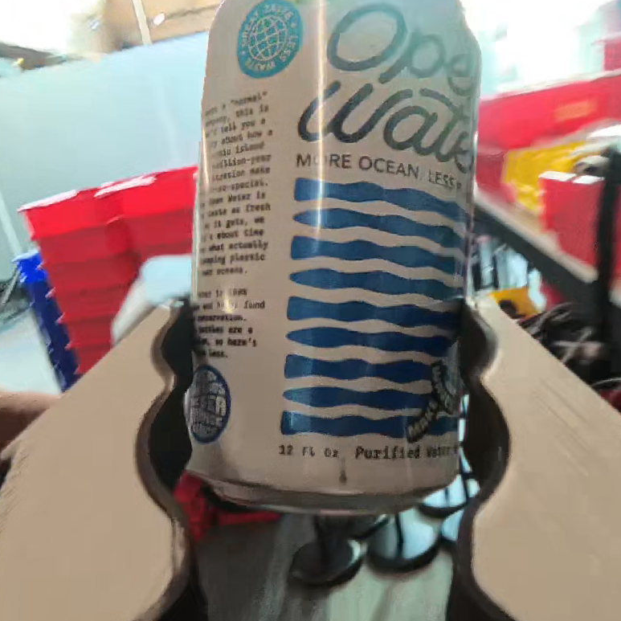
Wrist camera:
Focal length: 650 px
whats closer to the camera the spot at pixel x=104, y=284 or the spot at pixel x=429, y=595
the spot at pixel x=429, y=595
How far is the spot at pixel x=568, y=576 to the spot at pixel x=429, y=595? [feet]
6.6 feet
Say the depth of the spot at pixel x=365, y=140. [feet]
0.4 feet
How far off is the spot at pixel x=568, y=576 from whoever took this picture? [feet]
0.2 feet
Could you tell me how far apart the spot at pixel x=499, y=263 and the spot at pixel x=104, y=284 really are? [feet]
4.1 feet
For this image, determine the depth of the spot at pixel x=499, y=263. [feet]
6.4 feet
